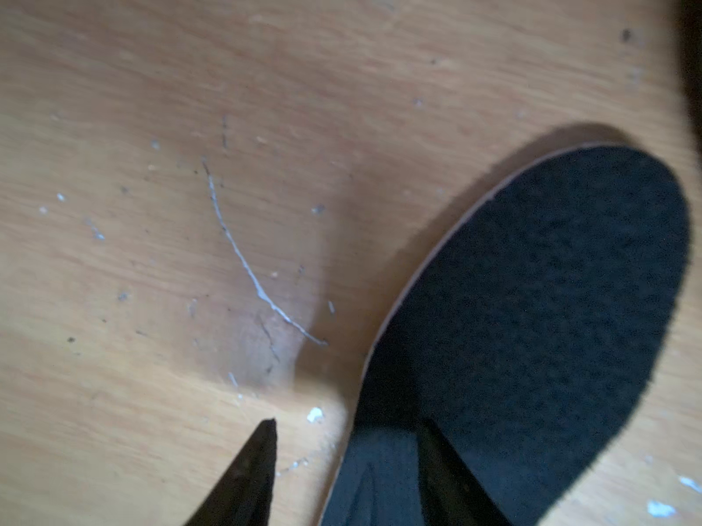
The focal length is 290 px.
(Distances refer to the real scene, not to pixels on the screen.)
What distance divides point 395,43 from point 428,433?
4.05 inches

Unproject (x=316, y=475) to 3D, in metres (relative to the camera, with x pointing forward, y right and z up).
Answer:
(0.117, -0.014, -0.080)

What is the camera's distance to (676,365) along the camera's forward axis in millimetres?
98

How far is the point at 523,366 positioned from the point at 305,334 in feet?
0.232

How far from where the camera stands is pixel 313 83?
0.277 ft

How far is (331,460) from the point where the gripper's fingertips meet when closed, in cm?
2.9

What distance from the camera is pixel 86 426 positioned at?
0.118 m

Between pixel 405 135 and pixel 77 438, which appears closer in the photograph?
pixel 405 135

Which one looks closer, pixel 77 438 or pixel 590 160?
pixel 590 160

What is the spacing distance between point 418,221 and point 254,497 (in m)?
0.082

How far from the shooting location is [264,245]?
0.096 m

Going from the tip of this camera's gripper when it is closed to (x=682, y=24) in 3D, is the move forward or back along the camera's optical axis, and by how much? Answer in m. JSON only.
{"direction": "back", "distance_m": 0.017}

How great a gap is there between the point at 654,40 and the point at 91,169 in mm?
165

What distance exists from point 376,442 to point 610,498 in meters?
0.088

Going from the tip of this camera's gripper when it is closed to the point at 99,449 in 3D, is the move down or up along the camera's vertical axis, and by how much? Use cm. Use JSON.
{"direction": "down", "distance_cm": 2.3}

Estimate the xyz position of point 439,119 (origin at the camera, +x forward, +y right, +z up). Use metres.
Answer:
(0.085, 0.025, 0.038)

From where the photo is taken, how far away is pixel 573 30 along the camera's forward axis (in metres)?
0.079

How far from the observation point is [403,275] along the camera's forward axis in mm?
96

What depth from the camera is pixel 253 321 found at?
0.102 m

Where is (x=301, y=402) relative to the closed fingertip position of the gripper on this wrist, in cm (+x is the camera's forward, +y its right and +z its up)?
(1.4, -1.4, 0.2)

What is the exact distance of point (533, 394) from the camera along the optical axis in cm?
9.7

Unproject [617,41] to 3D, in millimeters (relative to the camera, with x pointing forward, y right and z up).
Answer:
(79, 68, 53)

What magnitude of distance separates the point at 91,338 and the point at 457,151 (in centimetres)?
14.3

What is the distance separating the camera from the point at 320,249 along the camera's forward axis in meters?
0.095

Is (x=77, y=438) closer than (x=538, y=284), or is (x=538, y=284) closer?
(x=538, y=284)
